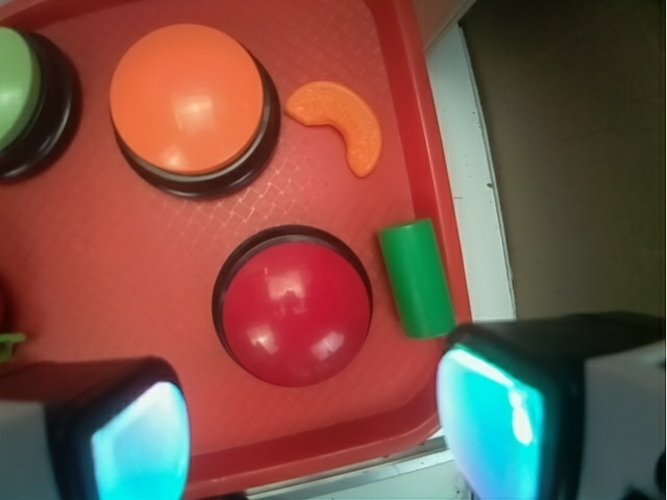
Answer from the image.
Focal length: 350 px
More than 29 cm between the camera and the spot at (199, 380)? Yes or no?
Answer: No.
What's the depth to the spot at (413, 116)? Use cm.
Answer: About 18.4 cm.
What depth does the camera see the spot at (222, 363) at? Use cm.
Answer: About 19.2 cm.
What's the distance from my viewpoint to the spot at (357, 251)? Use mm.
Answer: About 196 mm.
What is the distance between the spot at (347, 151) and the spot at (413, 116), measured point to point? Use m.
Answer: About 0.040 m.
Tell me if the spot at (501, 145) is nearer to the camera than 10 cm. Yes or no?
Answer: No.
